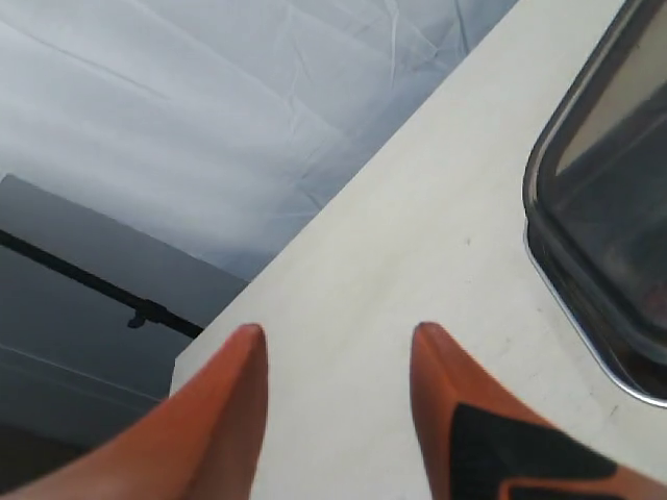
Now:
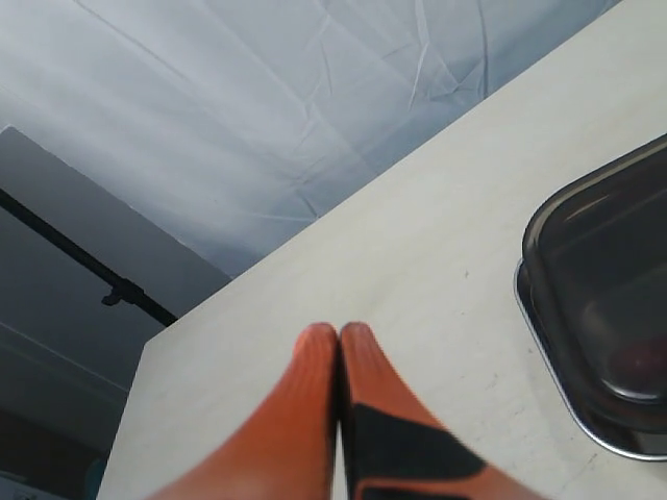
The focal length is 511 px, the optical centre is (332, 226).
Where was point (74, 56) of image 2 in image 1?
[52, 93]
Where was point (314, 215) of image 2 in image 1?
[317, 207]
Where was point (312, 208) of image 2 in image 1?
[314, 201]
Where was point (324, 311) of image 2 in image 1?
[337, 301]
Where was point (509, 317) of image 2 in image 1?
[515, 279]
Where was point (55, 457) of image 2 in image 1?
hidden
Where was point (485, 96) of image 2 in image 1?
[465, 54]
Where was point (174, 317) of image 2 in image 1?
[200, 328]
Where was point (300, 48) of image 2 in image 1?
[271, 43]
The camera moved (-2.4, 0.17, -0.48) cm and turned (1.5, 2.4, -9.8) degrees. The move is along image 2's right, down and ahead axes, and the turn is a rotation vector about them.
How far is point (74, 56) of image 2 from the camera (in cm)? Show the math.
In image 1: (52, 93)
Lens distortion: small
Without the rotation = (52, 93) rotated by (-1.5, -2.4, 9.8) degrees = (52, 56)
Parallax in x = 52 - 74 = -22 px
Pixels from centre = 52 - 332 = -280 px
Depth = (focal length * move right - pixels from centre * move ahead) / parallax = (511 * (-2.4) - (-280) * (-0.48)) / (-22) = (-1226.4 - 134.4) / (-22) = -1360.8 / (-22) = 61.9 cm
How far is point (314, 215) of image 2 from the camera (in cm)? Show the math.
In image 1: (317, 207)
Lens distortion: small
Without the rotation = (317, 207) rotated by (-1.5, -2.4, 9.8) degrees = (298, 216)
Parallax in x = 298 - 314 = -16 px
Pixels from centre = 298 - 332 = -34 px
Depth = (focal length * move right - pixels from centre * move ahead) / parallax = (511 * (-2.4) - (-34) * (-0.48)) / (-16) = (-1226.4 - 16.32) / (-16) = -1242.72 / (-16) = 77.7 cm
